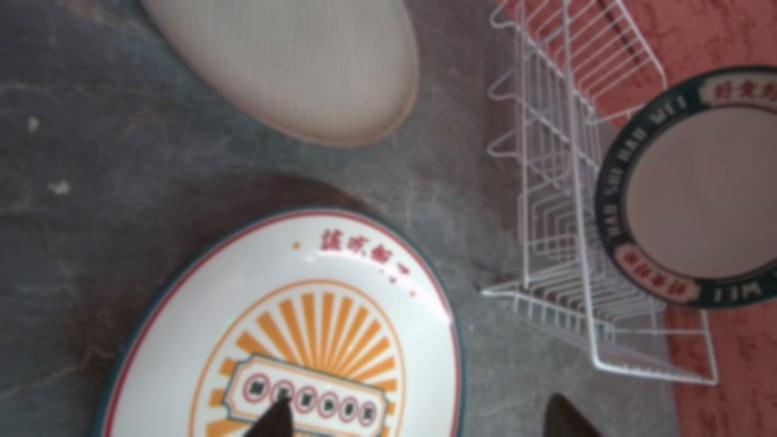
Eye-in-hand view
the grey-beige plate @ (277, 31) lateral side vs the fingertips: Left.
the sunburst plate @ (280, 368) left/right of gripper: Left.
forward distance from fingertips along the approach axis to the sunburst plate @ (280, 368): 2.8 in.
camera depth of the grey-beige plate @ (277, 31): 9.2 in.
